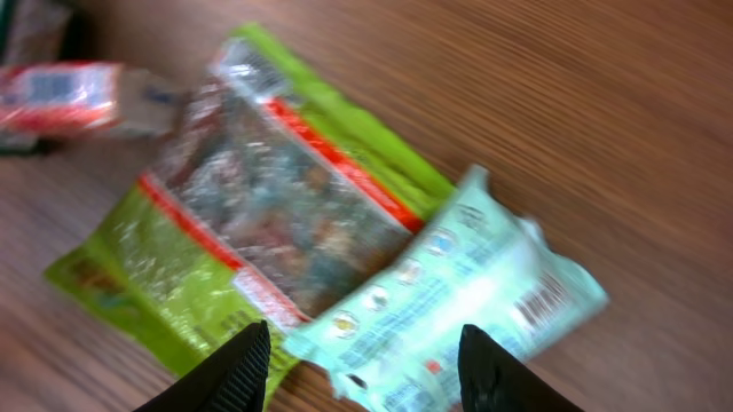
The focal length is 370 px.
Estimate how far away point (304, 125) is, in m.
0.189
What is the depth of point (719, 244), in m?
0.173
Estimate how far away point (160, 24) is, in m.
0.211
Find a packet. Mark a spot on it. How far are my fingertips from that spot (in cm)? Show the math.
Where the fingertips would meet: at (362, 341), depth ≈ 9.5 cm
Packet: at (258, 223), depth ≈ 19.0 cm
Forward = object depth − fingertip depth = 19.0 − 9.5 = 9.5 cm
Right of the fingertips ≈ -5.3 cm
Down from the fingertips ≈ -2.5 cm
Total distance = √(forward² + right² + down²) = √(9.5² + (-5.3)² + (-2.5)²) = 11.2 cm
